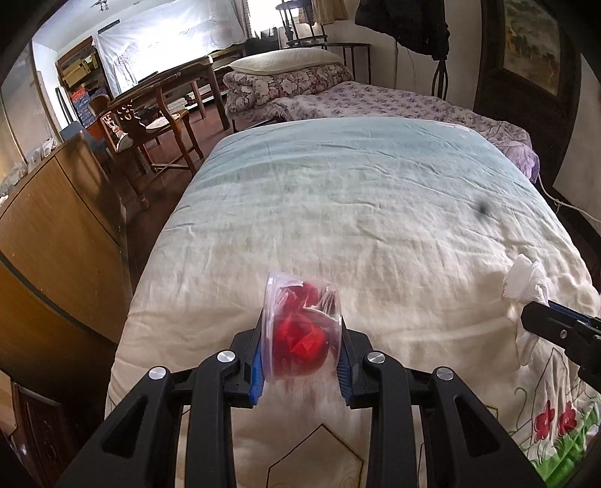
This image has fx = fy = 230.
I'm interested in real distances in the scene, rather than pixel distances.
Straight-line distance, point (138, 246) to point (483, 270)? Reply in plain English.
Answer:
Measured point to point, point (138, 246) and point (483, 270) are 132.7 centimetres apart.
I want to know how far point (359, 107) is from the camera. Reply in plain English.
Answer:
From the lens, point (359, 107) is about 94.9 centimetres away.
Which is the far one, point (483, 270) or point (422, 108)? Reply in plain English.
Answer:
For point (483, 270) versus point (422, 108), the deeper object is point (422, 108).
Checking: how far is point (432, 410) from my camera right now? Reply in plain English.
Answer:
Seen from the camera, point (432, 410) lies at a depth of 5.2 centimetres.
